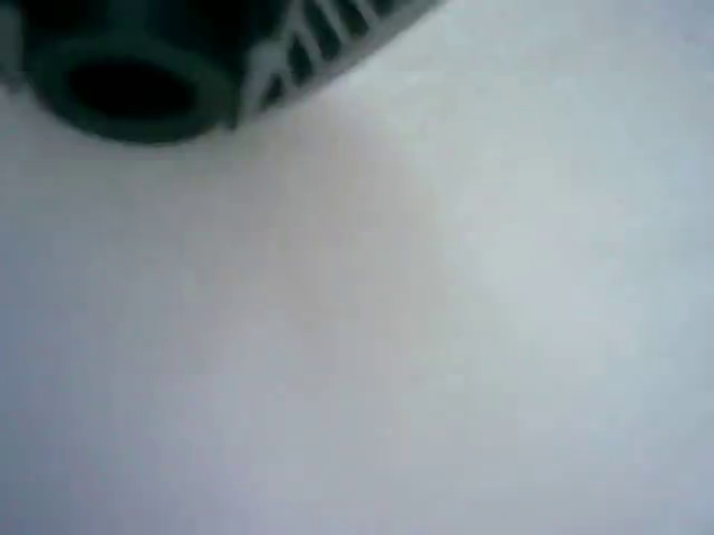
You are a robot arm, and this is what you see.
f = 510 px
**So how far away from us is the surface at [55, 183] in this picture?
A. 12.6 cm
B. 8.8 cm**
A

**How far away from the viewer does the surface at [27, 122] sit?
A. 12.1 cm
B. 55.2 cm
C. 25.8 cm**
A

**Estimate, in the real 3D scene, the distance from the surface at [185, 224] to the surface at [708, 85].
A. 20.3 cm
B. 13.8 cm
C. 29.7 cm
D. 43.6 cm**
B

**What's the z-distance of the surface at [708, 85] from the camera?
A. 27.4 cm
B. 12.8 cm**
B

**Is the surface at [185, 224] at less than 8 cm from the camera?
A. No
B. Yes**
A

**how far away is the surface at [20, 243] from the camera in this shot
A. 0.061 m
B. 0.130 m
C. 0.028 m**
B

